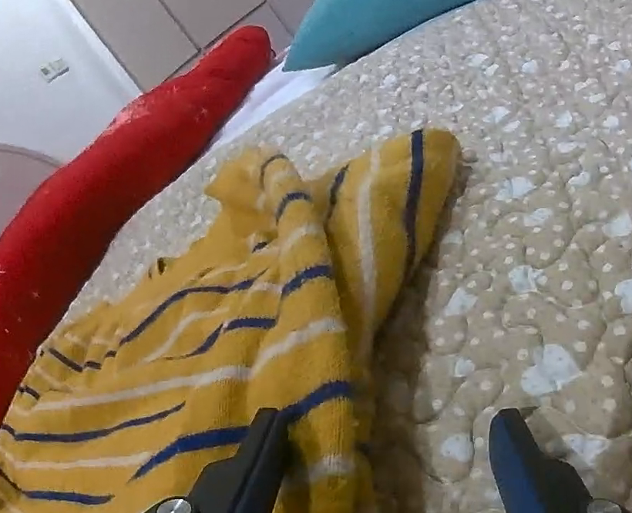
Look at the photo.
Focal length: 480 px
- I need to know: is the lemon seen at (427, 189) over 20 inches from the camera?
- I'd need a view that shows the lemon, and this one doesn't.
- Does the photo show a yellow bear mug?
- No.
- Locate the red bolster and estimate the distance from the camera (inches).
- (89, 227), 27.7 inches
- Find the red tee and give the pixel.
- I can't tell, because I don't see any red tee.
